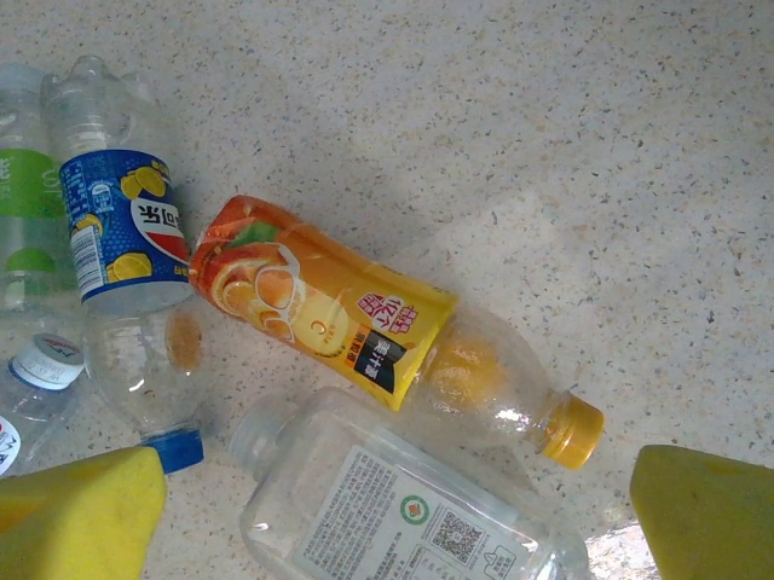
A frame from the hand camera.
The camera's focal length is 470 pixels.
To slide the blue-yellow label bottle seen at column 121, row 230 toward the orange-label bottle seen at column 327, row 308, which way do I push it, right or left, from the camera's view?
right
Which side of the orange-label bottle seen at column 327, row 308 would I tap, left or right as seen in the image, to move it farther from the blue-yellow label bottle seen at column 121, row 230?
left
